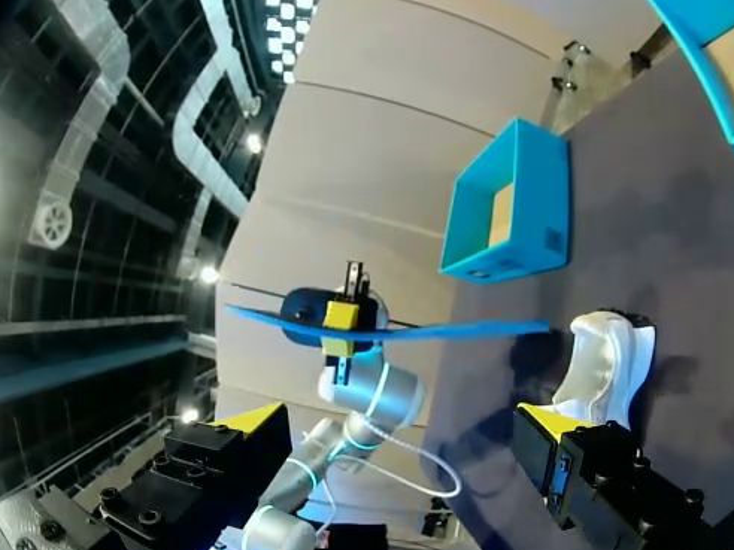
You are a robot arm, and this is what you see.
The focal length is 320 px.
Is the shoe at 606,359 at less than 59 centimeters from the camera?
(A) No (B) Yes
B

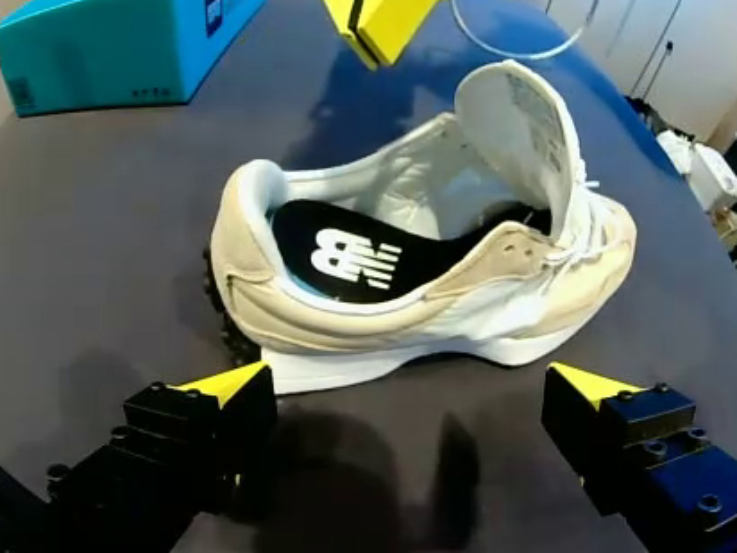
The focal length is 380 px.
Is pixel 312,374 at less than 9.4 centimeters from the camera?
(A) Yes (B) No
B

